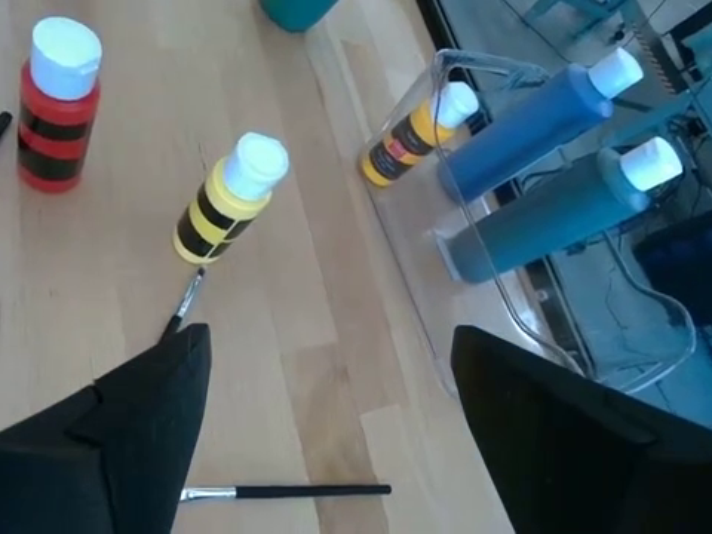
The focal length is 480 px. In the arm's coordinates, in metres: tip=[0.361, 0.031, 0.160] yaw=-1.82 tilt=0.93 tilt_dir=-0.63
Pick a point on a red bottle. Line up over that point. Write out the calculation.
Red bottle: pixel (61, 67)
Going straight down, the gripper lands at: (158, 437)
Gap right in the image ≈ -0.080 m
Gap up in the image ≈ 0.128 m
Image right, in the arm's axes = (cos(yaw), sin(yaw)) = (cos(-1.82), sin(-1.82)) = (-0.247, -0.969)
Image up, in the arm's axes = (-sin(yaw), cos(yaw)) = (0.969, -0.247)
Move = gap right × image right + gap up × image up = -0.080 × (-0.247, -0.969) + 0.128 × (0.969, -0.247) = (0.144, 0.046) m
Goal = tip + move = (0.361, 0.031) + (0.144, 0.046) = (0.505, 0.077) m
Distance to move = √(0.144² + 0.046²) = 0.151 m
Lined up to begin with (within 0.02 m)? 0.151 ≥ 0.02, so no
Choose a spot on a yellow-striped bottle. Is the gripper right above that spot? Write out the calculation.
Yellow-striped bottle: pixel (232, 198)
Going straight down, the gripper lands at: (158, 437)
Gap right in the image ≈ 0.005 m
Gap up in the image ≈ 0.105 m
Image right, in the arm's axes = (cos(yaw), sin(yaw)) = (cos(-1.82), sin(-1.82)) = (-0.247, -0.969)
Image up, in the arm's axes = (-sin(yaw), cos(yaw)) = (0.969, -0.247)
Move = gap right × image right + gap up × image up = 0.005 × (-0.247, -0.969) + 0.105 × (0.969, -0.247) = (0.101, -0.031) m
Goal = tip + move = (0.361, 0.031) + (0.101, -0.031) = (0.462, 0.000) m
Distance to move = √(0.101² + (-0.031)²) = 0.106 m
Lined up (within 0.02 m)? 0.106 ≥ 0.02, so no
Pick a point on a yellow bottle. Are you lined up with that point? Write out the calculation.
Yellow bottle: pixel (407, 143)
Going straight down, the gripper lands at: (158, 437)
Gap right in the image ≈ 0.147 m
Gap up in the image ≈ 0.214 m
Image right, in the arm's axes = (cos(yaw), sin(yaw)) = (cos(-1.82), sin(-1.82)) = (-0.247, -0.969)
Image up, in the arm's axes = (-sin(yaw), cos(yaw)) = (0.969, -0.247)
Move = gap right × image right + gap up × image up = 0.147 × (-0.247, -0.969) + 0.214 × (0.969, -0.247) = (0.171, -0.195) m
Goal = tip + move = (0.361, 0.031) + (0.171, -0.195) = (0.532, -0.164) m
Distance to move = √(0.171² + (-0.195)²) = 0.259 m
Lined up (within 0.02 m)? 0.259 ≥ 0.02, so no
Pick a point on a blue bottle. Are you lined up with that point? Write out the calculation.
Blue bottle: pixel (568, 106)
Going straight down, the gripper lands at: (158, 437)
Gap right in the image ≈ 0.242 m
Gap up in the image ≈ 0.231 m
Image right, in the arm's axes = (cos(yaw), sin(yaw)) = (cos(-1.82), sin(-1.82)) = (-0.247, -0.969)
Image up, in the arm's axes = (-sin(yaw), cos(yaw)) = (0.969, -0.247)
Move = gap right × image right + gap up × image up = 0.242 × (-0.247, -0.969) + 0.231 × (0.969, -0.247) = (0.164, -0.292) m
Goal = tip + move = (0.361, 0.031) + (0.164, -0.292) = (0.525, -0.261) m
Distance to move = √(0.164² + (-0.292)²) = 0.335 m
Lined up (within 0.02 m)? 0.335 ≥ 0.02, so no
